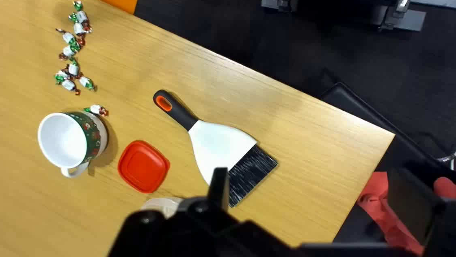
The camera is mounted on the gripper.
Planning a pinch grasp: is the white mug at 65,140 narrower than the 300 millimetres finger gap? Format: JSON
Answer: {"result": true}
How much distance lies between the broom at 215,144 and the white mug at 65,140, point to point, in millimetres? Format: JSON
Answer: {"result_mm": 357}
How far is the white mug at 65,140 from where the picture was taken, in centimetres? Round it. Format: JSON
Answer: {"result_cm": 69}
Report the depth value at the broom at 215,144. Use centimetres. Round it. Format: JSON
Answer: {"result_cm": 65}
